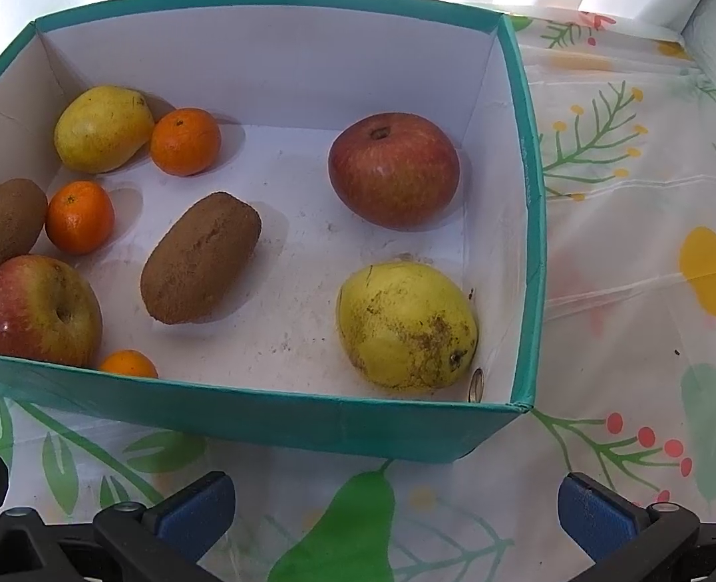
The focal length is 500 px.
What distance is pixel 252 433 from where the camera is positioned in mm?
196

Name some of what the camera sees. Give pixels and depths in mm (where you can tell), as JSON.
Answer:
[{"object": "red apple", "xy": [37, 310], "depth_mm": 188}, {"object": "mandarin", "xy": [79, 218], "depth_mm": 247}, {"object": "teal box", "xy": [227, 410]}, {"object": "speckled yellow pear", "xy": [407, 326], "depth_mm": 197}, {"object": "kiwi", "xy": [200, 258], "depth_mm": 230}, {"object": "bench", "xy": [687, 323], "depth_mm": 261}]

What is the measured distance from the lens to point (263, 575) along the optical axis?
0.198 meters

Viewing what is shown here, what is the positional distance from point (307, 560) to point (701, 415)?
237 millimetres

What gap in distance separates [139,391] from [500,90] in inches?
7.94

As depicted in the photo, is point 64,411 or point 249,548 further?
point 64,411

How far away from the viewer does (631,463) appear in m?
0.223

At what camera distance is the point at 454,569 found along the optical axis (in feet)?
0.659

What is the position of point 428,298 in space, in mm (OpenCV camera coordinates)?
(29, 3, 201)

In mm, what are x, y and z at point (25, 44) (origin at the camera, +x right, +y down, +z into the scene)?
(-205, -159, 228)

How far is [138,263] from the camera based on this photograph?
268 mm

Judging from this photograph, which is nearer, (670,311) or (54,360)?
(54,360)

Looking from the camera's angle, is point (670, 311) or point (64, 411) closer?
point (64, 411)

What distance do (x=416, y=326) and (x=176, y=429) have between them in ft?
0.403

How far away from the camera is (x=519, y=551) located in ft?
0.671

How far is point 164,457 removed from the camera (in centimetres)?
22.1

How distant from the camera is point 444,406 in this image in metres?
0.128

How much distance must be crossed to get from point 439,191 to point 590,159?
0.474 feet
